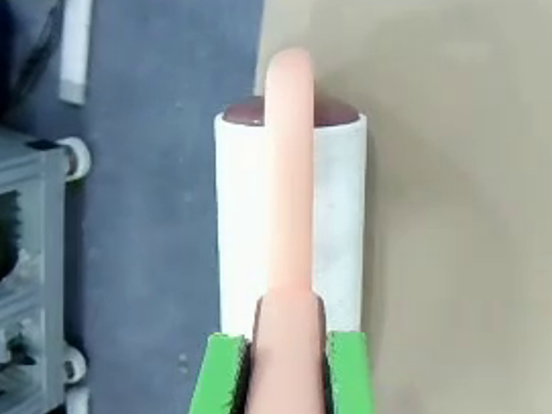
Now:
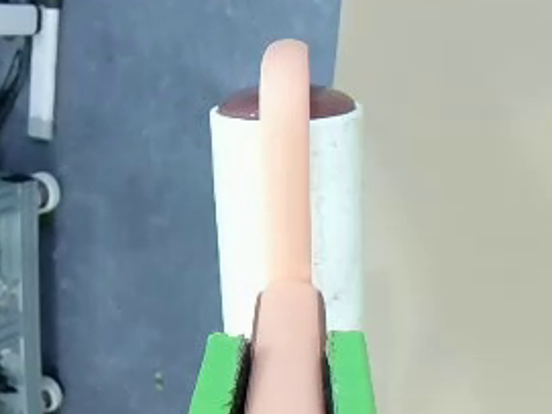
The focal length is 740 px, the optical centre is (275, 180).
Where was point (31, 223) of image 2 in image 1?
[57, 191]
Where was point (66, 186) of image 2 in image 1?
[97, 153]
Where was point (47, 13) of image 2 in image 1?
out of view
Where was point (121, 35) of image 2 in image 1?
out of view
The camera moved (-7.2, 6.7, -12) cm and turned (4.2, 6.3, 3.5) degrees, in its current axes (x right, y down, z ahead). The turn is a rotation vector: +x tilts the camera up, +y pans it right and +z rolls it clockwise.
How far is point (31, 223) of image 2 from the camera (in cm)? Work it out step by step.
In image 1: (57, 191)
Lens distortion: too large to triangulate
Depth ≈ 146.1 cm
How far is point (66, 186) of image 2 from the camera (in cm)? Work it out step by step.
In image 1: (97, 153)
Lens distortion: too large to triangulate
Depth ≈ 153.1 cm
